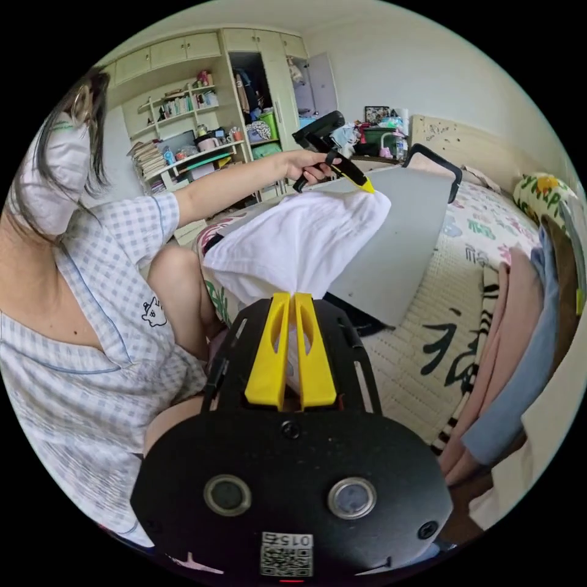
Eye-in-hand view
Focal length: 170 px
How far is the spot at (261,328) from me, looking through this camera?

around 9.0 centimetres

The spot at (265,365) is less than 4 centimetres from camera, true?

no

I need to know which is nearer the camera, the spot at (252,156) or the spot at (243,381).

the spot at (243,381)

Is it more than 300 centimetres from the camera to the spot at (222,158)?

no

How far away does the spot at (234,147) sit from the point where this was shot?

around 169.4 centimetres

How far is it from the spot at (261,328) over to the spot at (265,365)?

around 2.4 centimetres

